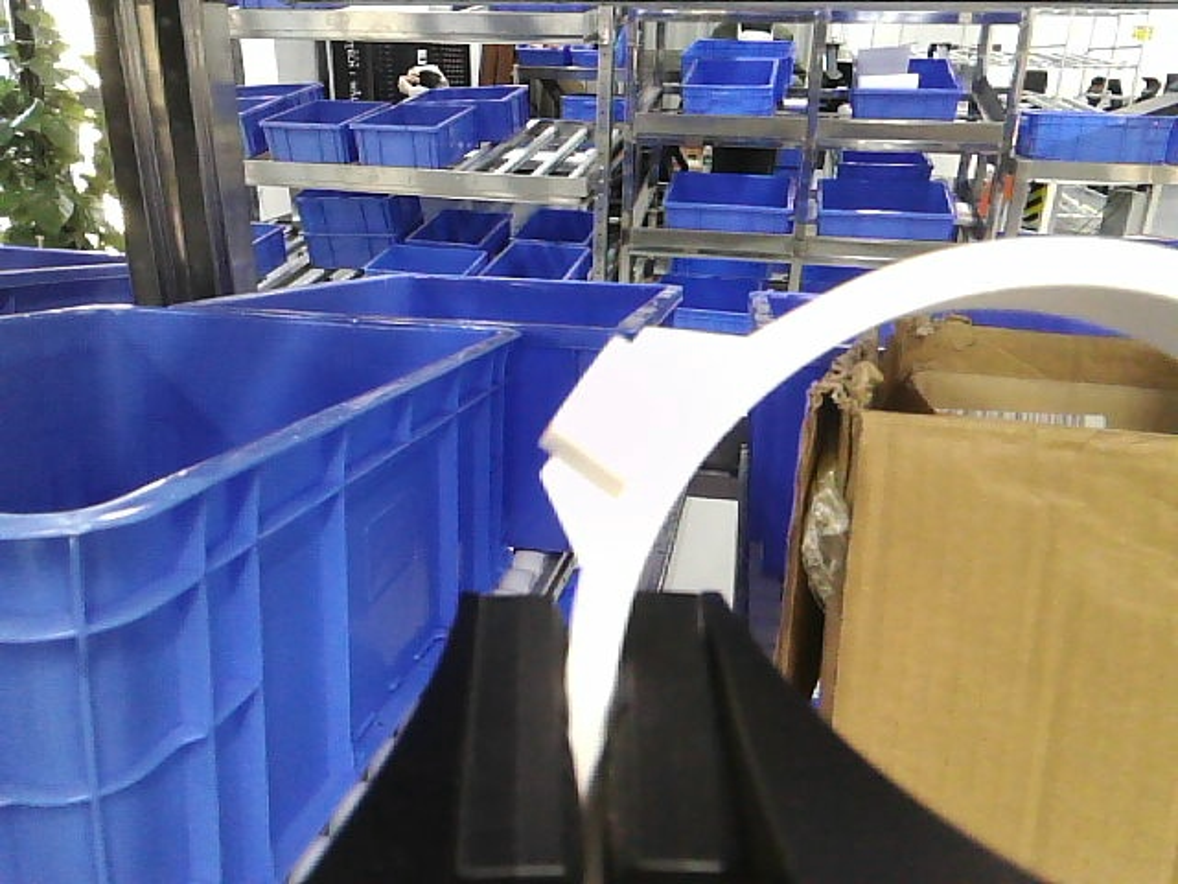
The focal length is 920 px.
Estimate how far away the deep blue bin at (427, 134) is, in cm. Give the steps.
Actual size ≈ 36.3 cm
Endpoints: (356, 134), (473, 134)
Size in pixels = 473 - 356 = 117 px
Depth = focal length × actual size / size in pixels = 920 × 36.3 / 117 = 285.4 cm
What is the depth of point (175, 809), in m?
0.28
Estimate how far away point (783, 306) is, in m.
0.96
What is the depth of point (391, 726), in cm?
43.6
